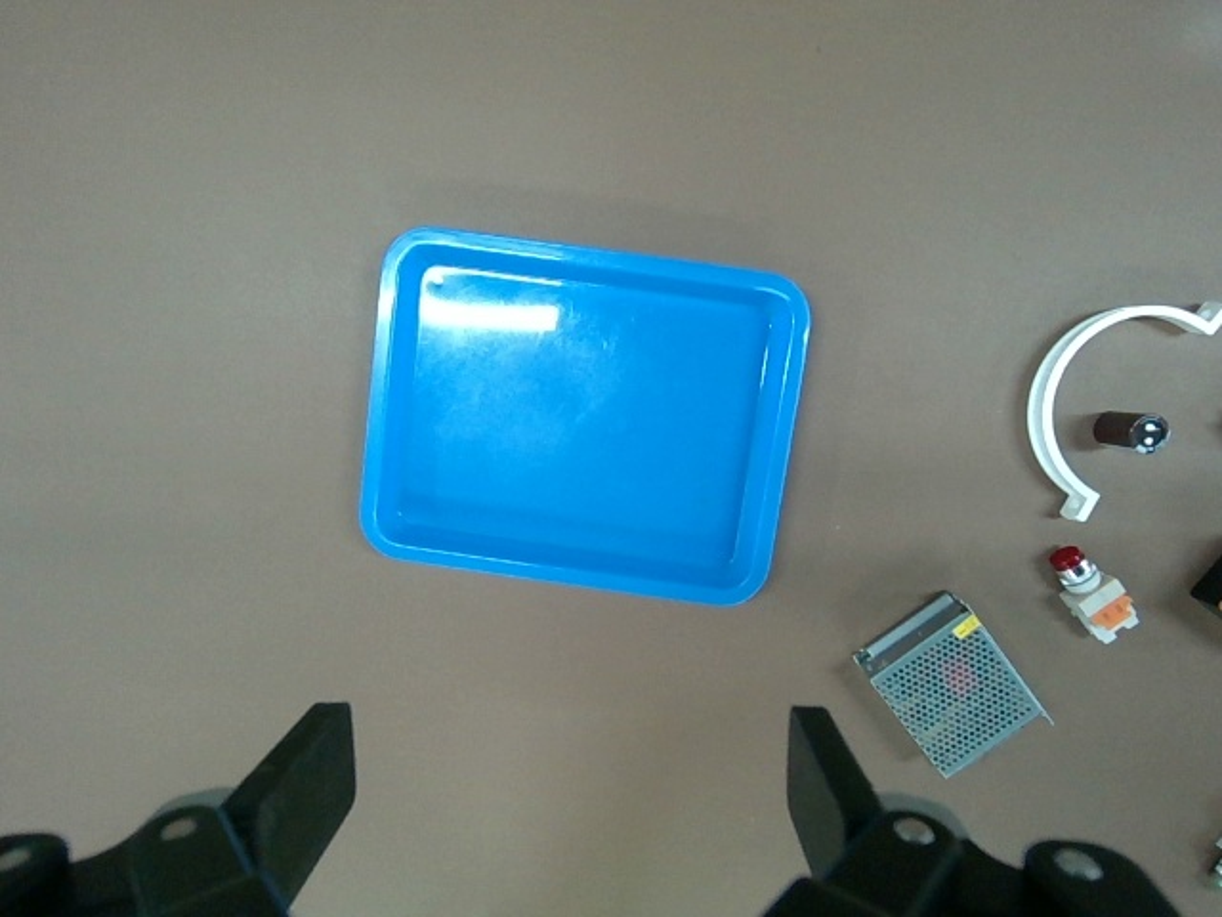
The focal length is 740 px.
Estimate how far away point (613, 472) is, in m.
0.616
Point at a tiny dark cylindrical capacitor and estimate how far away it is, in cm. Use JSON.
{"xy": [1142, 434], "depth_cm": 55.3}
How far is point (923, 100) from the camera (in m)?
0.573
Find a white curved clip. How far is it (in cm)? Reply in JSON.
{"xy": [1045, 390], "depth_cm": 58.0}
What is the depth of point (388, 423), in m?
0.594
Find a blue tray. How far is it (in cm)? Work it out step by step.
Position in the image: (583, 409)
Edges: (370, 386), (790, 446)
Apparent size = sqrt((790 - 370)^2 + (446 - 386)^2) = 424 px
Physical size ≈ 33.6 cm
Distance from the camera = focal length * physical size / apparent size = 740 * 33.6 / 424 = 58.6 cm
